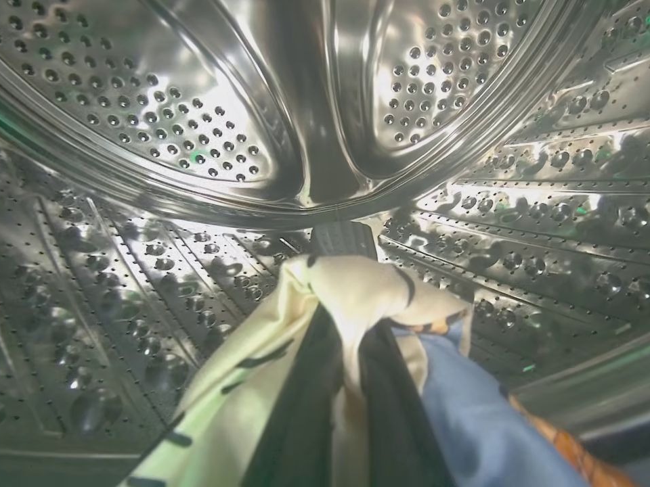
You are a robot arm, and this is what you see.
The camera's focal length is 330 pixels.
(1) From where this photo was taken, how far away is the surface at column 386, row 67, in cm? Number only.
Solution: 26
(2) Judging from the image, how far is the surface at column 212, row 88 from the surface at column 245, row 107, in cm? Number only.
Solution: 3
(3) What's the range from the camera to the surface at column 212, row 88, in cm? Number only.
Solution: 26
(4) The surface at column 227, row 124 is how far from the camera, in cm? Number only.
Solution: 28
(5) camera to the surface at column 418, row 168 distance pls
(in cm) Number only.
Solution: 32
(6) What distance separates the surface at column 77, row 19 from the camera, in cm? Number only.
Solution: 22
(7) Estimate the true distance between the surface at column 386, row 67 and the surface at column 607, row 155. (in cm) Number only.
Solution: 17
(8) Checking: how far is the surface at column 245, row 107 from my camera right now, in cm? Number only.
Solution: 27
